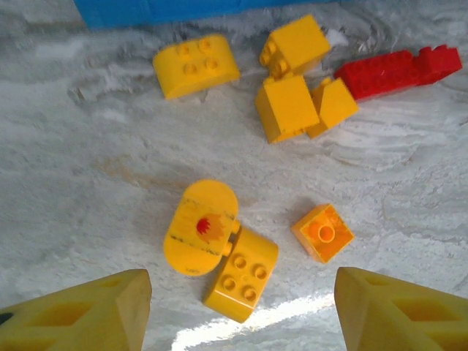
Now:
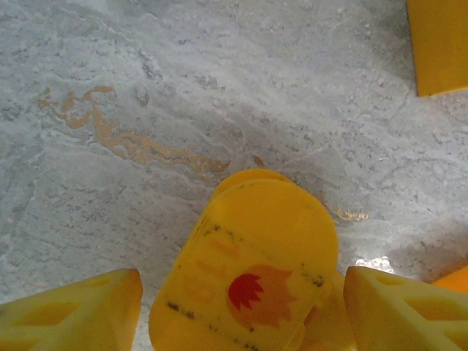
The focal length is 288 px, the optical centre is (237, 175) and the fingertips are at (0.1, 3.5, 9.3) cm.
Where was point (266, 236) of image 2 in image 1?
[208, 201]
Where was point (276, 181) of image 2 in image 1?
[211, 180]
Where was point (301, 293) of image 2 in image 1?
[226, 223]
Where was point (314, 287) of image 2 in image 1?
[231, 220]
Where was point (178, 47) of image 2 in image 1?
[159, 133]
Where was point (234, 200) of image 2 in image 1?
[194, 189]
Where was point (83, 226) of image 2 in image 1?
[117, 224]
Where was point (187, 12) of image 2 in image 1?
[162, 119]
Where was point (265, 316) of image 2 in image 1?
[212, 235]
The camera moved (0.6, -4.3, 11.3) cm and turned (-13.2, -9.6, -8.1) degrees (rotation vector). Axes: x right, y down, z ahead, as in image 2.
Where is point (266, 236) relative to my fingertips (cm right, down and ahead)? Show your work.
Same point in image 1: (208, 201)
Lens distortion: small
With the camera's turn undone = (208, 201) rotated by (13.2, 9.6, 8.1) degrees = (258, 133)
Shift in y = 133 - 236 = -103 px
Pixels from centre = 133 - 175 = -42 px
Depth = (focal length × move down - pixels from centre × move ahead) / shift = (288 × (-4.3) - (-42) × 11.3) / (-103) = (-1238.4 - (-474.6)) / (-103) = -763.8 / (-103) = 7.4 cm
Right of the camera = (x - centre x) × depth / focal length = (266 - 237) × 7.4 / 288 = 0.7 cm
Down from the camera = (y - centre y) × depth / focal length = (236 - 175) × 7.4 / 288 = 1.6 cm
Offset = (right, down, depth) - fingertips = (0.7, 1.6, 7.4) - (0.1, 3.5, 9.3) = (0.6, -1.9, -1.9) cm
Would closing now pinch that exact spot? no
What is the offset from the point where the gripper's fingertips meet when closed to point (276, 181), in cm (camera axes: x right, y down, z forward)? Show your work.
Same point in image 1: (211, 180)
Lens distortion: small
With the camera's turn undone = (211, 180) rotated by (13.2, 9.6, 8.1) degrees = (264, 112)
Shift in y = 112 - 181 = -69 px
Pixels from centre = 112 - 175 = -63 px
Depth = (focal length × move down - pixels from centre × move ahead) / shift = (288 × (-4.3) - (-63) × 11.3) / (-69) = (-1238.4 - (-711.9)) / (-69) = -526.5 / (-69) = 7.6 cm
Right of the camera = (x - centre x) × depth / focal length = (276 - 237) × 7.6 / 288 = 1.0 cm
Down from the camera = (y - centre y) × depth / focal length = (181 - 175) × 7.6 / 288 = 0.2 cm
Offset = (right, down, depth) - fingertips = (1.0, 0.2, 7.6) - (0.1, 3.5, 9.3) = (0.9, -3.3, -1.7) cm
Would closing now pinch that exact spot? no
